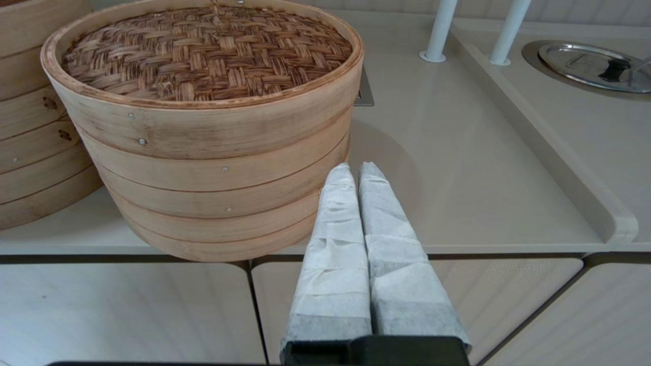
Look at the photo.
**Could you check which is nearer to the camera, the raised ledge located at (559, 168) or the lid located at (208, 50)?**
The lid, by the look of it.

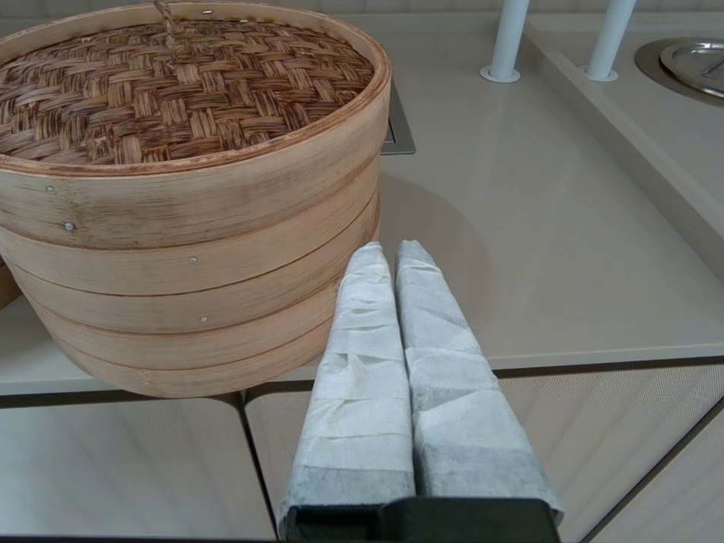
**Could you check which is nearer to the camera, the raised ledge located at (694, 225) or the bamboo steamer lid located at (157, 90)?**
The bamboo steamer lid, by the look of it.

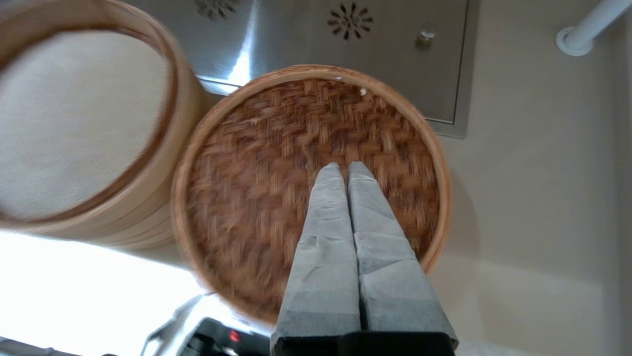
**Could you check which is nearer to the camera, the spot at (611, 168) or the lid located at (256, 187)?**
The lid located at (256, 187), by the look of it.

